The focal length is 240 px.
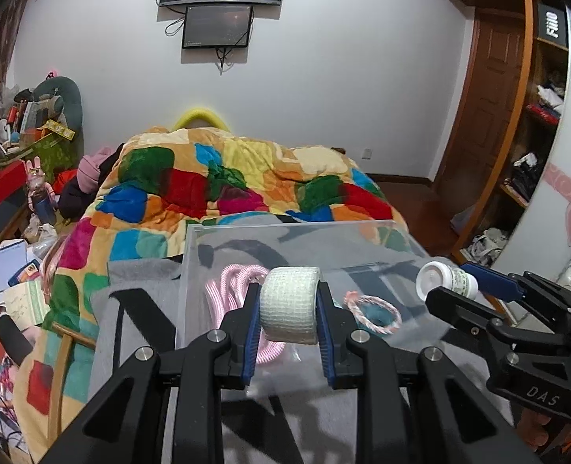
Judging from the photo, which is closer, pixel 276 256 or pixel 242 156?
pixel 276 256

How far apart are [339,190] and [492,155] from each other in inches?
67.62

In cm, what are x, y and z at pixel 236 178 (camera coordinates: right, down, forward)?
(-15.0, -16.4, 72.5)

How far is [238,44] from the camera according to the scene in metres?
1.08

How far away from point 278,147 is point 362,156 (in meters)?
1.34

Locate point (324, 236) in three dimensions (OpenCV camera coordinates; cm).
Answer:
(4.6, 0.5, 28.1)

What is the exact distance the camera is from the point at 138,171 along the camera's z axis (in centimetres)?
52.7

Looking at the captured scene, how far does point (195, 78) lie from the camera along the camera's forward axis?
121.7cm

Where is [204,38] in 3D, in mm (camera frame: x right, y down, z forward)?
(-469, -1110, 1006)

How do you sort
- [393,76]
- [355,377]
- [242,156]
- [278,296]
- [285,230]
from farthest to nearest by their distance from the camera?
[393,76] > [242,156] > [285,230] > [278,296] > [355,377]

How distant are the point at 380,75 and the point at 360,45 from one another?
0.969ft

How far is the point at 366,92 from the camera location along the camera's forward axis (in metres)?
1.53

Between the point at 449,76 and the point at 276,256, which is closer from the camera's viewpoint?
the point at 276,256

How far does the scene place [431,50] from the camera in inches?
51.91

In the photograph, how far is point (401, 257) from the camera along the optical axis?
28.8 centimetres

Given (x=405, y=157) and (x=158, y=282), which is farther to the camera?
(x=405, y=157)

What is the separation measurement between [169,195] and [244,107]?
112.5 centimetres

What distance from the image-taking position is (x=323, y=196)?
70.0 cm

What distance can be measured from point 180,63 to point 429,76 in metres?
1.94

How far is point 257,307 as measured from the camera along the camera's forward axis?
10.3 centimetres

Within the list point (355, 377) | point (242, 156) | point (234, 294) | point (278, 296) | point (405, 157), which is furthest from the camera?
point (405, 157)

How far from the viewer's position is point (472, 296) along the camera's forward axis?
12.7 centimetres

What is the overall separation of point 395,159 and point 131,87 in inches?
86.33
